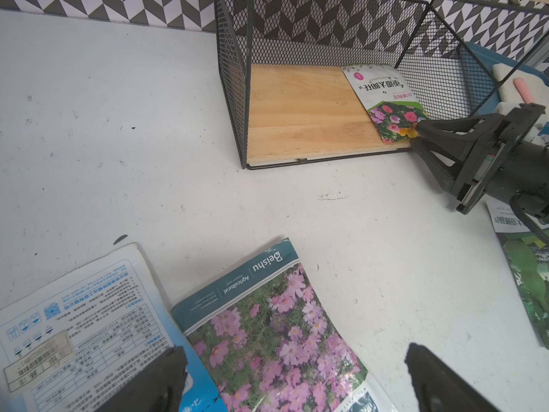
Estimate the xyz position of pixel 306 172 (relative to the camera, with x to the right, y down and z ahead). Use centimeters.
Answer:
(3.9, -3.6, 27.4)

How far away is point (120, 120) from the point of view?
0.260 metres

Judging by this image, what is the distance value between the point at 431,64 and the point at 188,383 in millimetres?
636

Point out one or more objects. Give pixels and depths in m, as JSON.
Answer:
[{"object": "seed bag", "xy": [382, 100], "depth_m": 0.353}, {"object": "pink-flower packet", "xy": [276, 331], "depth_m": 0.180}, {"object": "white-and-blue packet", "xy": [79, 328], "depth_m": 0.165}]

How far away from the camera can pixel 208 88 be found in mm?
310

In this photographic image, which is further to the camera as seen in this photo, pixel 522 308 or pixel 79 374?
pixel 522 308

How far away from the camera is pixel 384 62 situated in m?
0.440

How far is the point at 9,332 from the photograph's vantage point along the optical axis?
0.524 ft

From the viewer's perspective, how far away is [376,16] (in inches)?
16.16

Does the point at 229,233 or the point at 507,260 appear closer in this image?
the point at 229,233

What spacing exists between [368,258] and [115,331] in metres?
0.228

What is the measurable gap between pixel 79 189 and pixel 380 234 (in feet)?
0.986

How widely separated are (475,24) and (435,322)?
0.562 m

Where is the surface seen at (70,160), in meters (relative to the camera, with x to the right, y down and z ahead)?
(-0.193, -0.039, 0.228)

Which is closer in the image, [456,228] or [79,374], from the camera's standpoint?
[79,374]

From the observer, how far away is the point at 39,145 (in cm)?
22.9

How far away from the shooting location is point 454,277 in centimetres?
24.6

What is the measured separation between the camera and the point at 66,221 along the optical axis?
20.1 cm
